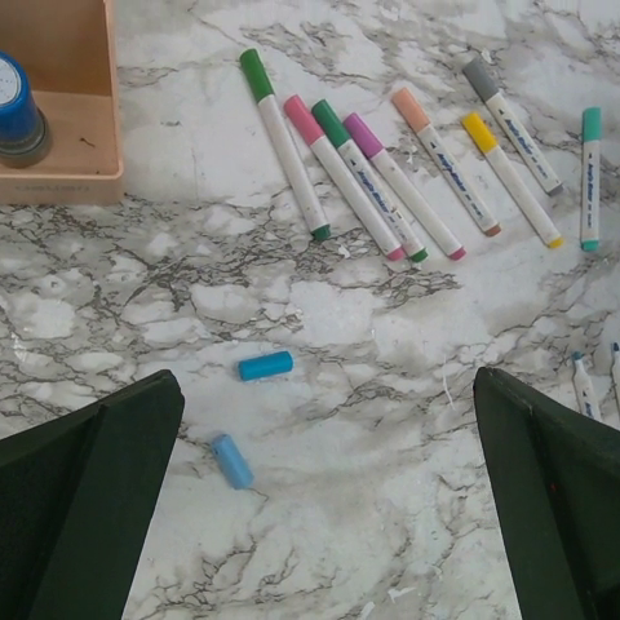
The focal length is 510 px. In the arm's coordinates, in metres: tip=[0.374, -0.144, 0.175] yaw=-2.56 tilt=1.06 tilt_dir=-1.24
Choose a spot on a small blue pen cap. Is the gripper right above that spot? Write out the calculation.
Small blue pen cap: pixel (273, 364)
Spot straight below the gripper: (227, 382)
Gap right in the image ≈ 0.024 m
Gap up in the image ≈ 0.009 m
Image right, in the arm's axes = (cos(yaw), sin(yaw)) = (cos(-2.56), sin(-2.56)) = (-0.836, -0.549)
Image up, in the arm's axes = (-sin(yaw), cos(yaw)) = (0.549, -0.836)
Move = gap right × image right + gap up × image up = 0.024 × (-0.836, -0.549) + 0.009 × (0.549, -0.836) = (-0.015, -0.021) m
New position = tip + move = (0.374, -0.144) + (-0.015, -0.021) = (0.359, -0.165) m
Length of the move = √((-0.015)² + (-0.021)²) = 0.026 m
Lined up (within 0.02 m)? 0.026 ≥ 0.02, so no
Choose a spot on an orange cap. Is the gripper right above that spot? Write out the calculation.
Orange cap: pixel (404, 100)
Spot straight below the gripper: (227, 382)
Gap right in the image ≈ 0.114 m
Gap up in the image ≈ 0.192 m
Image right, in the arm's axes = (cos(yaw), sin(yaw)) = (cos(-2.56), sin(-2.56)) = (-0.836, -0.549)
Image up, in the arm's axes = (-sin(yaw), cos(yaw)) = (0.549, -0.836)
Move = gap right × image right + gap up × image up = 0.114 × (-0.836, -0.549) + 0.192 × (0.549, -0.836) = (0.010, -0.223) m
New position = tip + move = (0.374, -0.144) + (0.010, -0.223) = (0.384, -0.367) m
Length of the move = √(0.010² + (-0.223)²) = 0.223 m
Lined up (within 0.02 m)? 0.223 ≥ 0.02, so no
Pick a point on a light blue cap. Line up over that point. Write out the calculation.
Light blue cap: pixel (592, 119)
Spot straight below the gripper: (227, 382)
Gap right in the image ≈ 0.293 m
Gap up in the image ≈ 0.214 m
Image right, in the arm's axes = (cos(yaw), sin(yaw)) = (cos(-2.56), sin(-2.56)) = (-0.836, -0.549)
Image up, in the arm's axes = (-sin(yaw), cos(yaw)) = (0.549, -0.836)
Move = gap right × image right + gap up × image up = 0.293 × (-0.836, -0.549) + 0.214 × (0.549, -0.836) = (-0.127, -0.340) m
New position = tip + move = (0.374, -0.144) + (-0.127, -0.340) = (0.247, -0.484) m
Length of the move = √((-0.127)² + (-0.340)²) = 0.363 m
Already lined up (within 0.02 m)? 0.363 ≥ 0.02, so no
